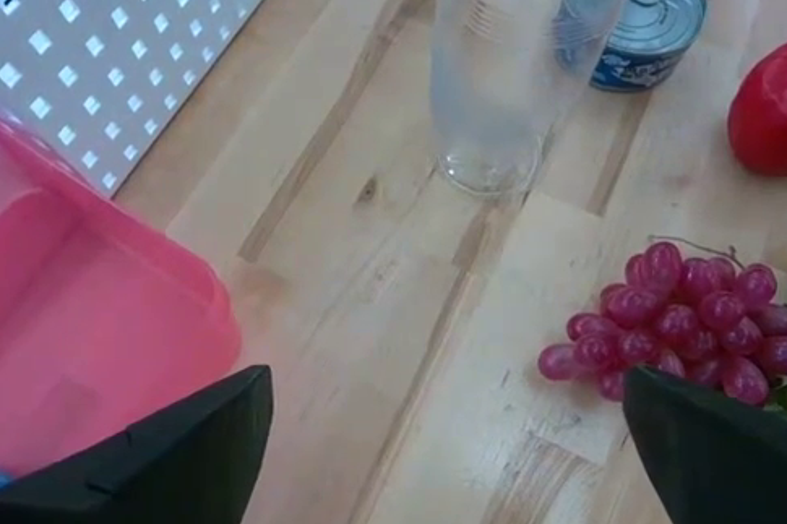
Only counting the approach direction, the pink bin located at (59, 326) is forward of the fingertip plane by one hundred fifty-six millimetres.
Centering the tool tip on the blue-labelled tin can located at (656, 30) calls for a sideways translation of one hundred thirty-seven millimetres to the right.
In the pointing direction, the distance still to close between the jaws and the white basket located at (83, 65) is one hundred seventy-one millimetres.
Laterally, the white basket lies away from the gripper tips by one hundred sixty-two millimetres to the left.
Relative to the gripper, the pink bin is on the left.
